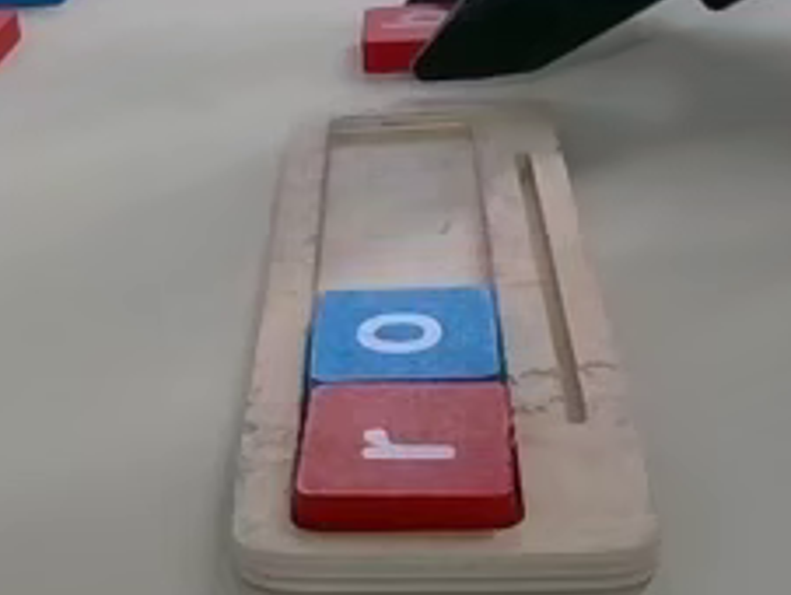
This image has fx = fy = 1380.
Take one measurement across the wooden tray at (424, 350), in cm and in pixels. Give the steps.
Actual size ≈ 6.0 cm
Opposite edges: (258, 353), (615, 348)
Size in pixels = √((615 - 258)² + (353 - 348)²) = 357 px
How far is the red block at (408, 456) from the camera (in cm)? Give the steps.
Actual size ≈ 3.0 cm
Opposite edges: (302, 456), (512, 456)
Size in pixels = 512 - 302 = 210 px
Depth = focal length × actual size / size in pixels = 1380 × 3.0 / 210 = 19.7 cm
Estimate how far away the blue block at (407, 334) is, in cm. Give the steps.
Actual size ≈ 3.1 cm
Opposite edges: (312, 337), (497, 332)
Size in pixels = √((497 - 312)² + (337 - 332)²) = 185 px
Depth = focal length × actual size / size in pixels = 1380 × 3.1 / 185 = 23.1 cm
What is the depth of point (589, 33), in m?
0.330
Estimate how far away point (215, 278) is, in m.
0.274
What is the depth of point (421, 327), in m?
0.231
